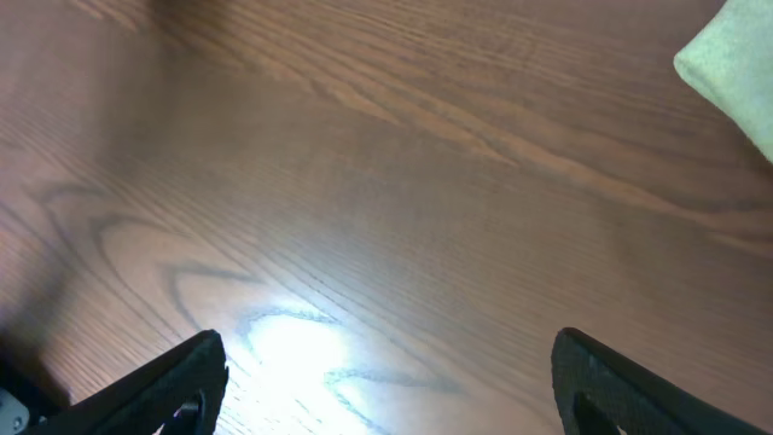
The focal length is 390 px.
**In the wrist-mounted camera's picture, how far above or below the tool's aim does the lime-green cloth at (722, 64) appear?
(a) 5.4 centimeters down
(b) 5.4 centimeters up**
b

**find the forward offset of the lime-green cloth from the fingertips along the gripper's axis
(a) 7.9 centimeters
(b) 13.3 centimeters
(c) 4.7 centimeters
(d) 22.2 centimeters**
d

**To grab the lime-green cloth, do I steer left or right?
(a) right
(b) left**
a

